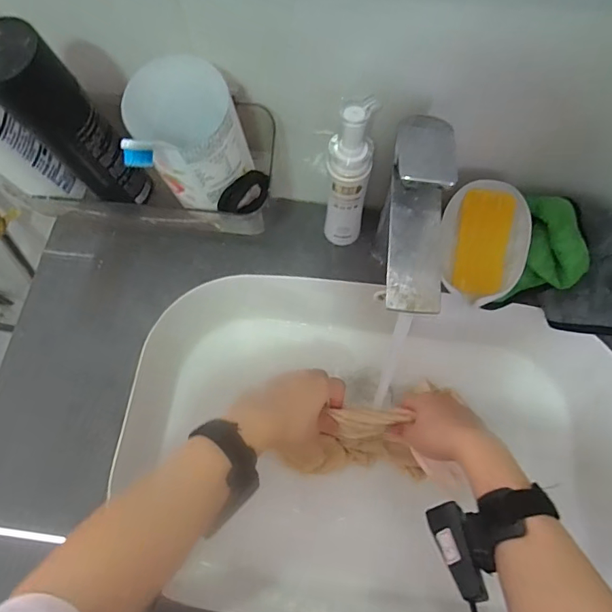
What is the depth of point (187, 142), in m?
0.351
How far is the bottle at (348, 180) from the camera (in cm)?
45.0
